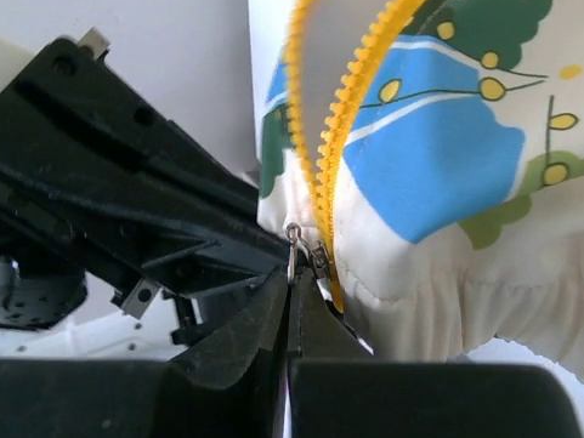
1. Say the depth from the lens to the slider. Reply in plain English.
Looks like 5.5 in.
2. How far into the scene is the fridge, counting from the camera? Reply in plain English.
I can't see the fridge here.
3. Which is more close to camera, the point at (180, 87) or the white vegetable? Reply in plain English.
I'd need a view that shows the white vegetable, and this one doesn't.
